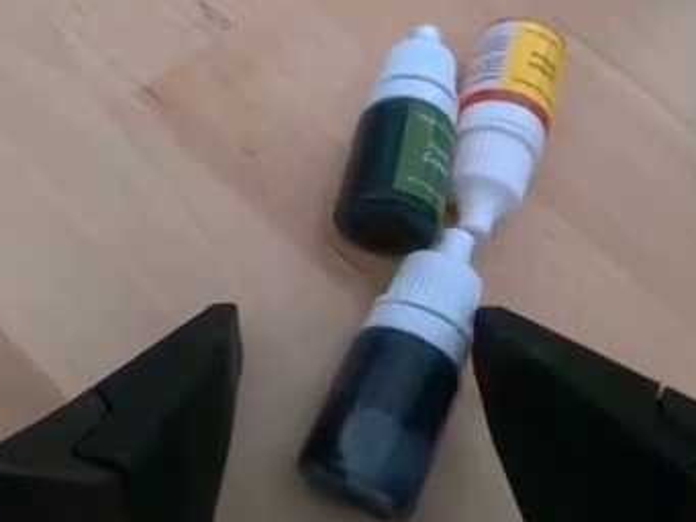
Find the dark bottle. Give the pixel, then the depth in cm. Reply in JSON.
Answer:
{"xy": [388, 384], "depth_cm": 10.3}

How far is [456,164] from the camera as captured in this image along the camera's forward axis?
0.126m

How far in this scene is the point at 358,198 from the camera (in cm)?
11.8

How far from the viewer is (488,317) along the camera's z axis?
10.4 cm

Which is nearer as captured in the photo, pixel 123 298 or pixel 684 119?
pixel 123 298

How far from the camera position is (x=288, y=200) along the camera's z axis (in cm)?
12.6

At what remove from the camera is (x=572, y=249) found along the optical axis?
142mm

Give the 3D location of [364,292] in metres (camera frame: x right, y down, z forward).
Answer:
(0.003, 0.006, 0.124)

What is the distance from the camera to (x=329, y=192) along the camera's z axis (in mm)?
130

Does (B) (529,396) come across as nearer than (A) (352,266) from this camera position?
Yes

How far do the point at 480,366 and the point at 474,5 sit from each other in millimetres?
98

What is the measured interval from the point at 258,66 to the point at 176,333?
67 millimetres

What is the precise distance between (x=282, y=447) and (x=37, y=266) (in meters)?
0.051

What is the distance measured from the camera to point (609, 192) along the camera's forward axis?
15.1 cm

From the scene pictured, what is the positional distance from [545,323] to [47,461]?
0.324 feet

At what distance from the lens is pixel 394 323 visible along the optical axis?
0.108m

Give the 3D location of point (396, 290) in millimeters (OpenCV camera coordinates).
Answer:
(8, 5, 112)
